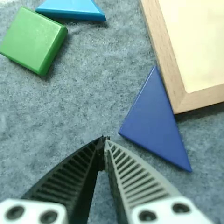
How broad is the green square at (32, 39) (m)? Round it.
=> 0.04 m
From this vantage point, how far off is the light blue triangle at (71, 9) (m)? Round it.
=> 0.14 m
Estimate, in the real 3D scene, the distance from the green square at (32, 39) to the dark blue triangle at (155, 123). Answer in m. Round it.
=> 0.09 m
